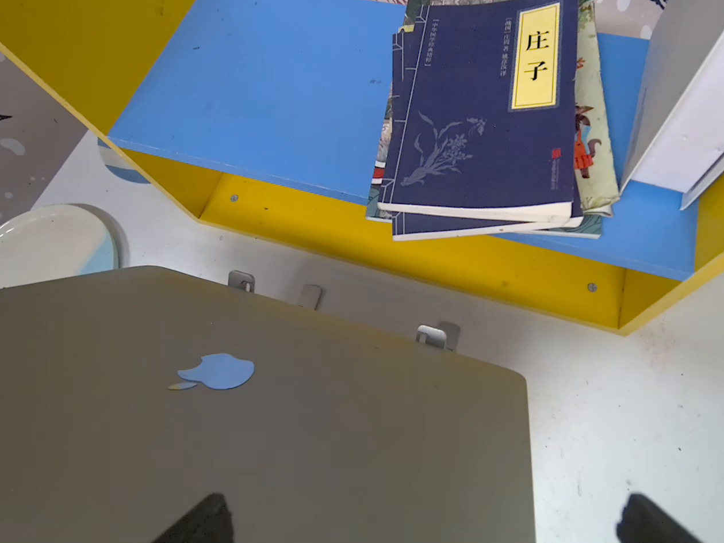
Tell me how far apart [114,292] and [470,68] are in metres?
0.293

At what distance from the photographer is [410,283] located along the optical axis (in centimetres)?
42.7

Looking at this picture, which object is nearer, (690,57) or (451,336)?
(690,57)

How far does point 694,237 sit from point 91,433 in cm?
34.7

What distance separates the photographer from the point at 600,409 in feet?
1.094

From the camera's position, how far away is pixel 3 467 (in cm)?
14.4

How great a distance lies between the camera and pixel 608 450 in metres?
0.318

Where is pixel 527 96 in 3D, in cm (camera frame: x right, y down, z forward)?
(12.0, -11.7, 26.9)

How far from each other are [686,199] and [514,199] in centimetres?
12.8

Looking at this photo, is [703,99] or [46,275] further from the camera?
[46,275]

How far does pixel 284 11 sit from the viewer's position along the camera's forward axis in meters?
0.412

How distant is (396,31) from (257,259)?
0.892ft

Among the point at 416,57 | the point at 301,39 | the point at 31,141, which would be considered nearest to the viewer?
the point at 416,57

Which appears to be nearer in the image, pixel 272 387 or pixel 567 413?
pixel 272 387

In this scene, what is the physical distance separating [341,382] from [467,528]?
98mm

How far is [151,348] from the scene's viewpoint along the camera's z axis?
0.226m

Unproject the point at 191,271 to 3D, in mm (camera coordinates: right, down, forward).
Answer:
(-196, 1, 497)

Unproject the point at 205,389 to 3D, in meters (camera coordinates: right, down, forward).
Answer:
(-0.072, 0.053, 0.195)

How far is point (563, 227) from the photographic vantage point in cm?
25.5

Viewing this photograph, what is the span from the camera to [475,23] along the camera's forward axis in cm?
31.5

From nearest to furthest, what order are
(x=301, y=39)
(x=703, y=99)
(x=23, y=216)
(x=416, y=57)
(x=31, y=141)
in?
(x=703, y=99) < (x=416, y=57) < (x=301, y=39) < (x=23, y=216) < (x=31, y=141)

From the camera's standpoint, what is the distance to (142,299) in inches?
11.05

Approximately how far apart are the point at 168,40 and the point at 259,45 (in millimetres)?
96
